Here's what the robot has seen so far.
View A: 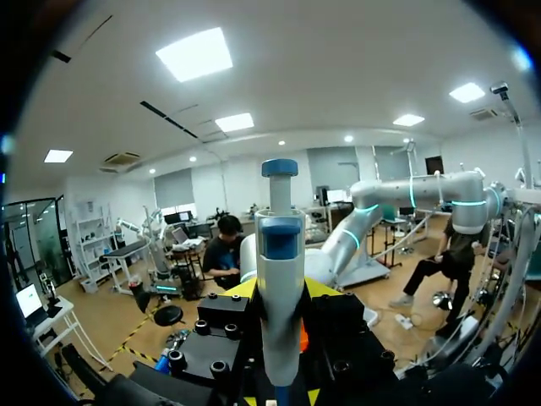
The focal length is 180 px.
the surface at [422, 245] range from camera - 2.70 metres
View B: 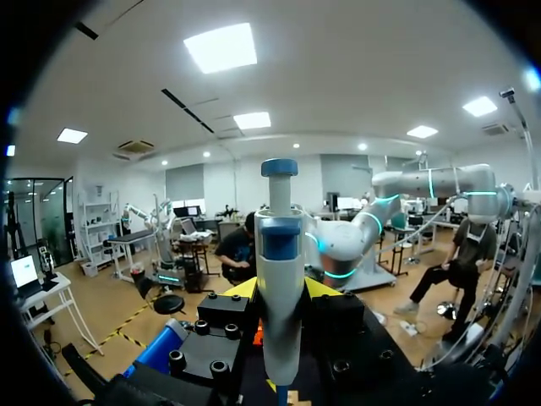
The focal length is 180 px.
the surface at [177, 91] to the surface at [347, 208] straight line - 5.05 metres
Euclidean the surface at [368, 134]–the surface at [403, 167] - 2.44 metres
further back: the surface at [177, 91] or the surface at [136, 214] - the surface at [136, 214]
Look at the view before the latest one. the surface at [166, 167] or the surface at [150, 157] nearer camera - the surface at [150, 157]
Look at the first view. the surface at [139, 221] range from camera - 4.32 metres
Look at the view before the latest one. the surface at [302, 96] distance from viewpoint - 2.24 metres
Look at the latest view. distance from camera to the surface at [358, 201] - 5.18 metres
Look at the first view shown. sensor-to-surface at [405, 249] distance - 2.71 metres
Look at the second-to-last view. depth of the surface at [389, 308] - 1.44 metres
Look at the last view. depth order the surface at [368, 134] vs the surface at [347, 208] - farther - the surface at [347, 208]
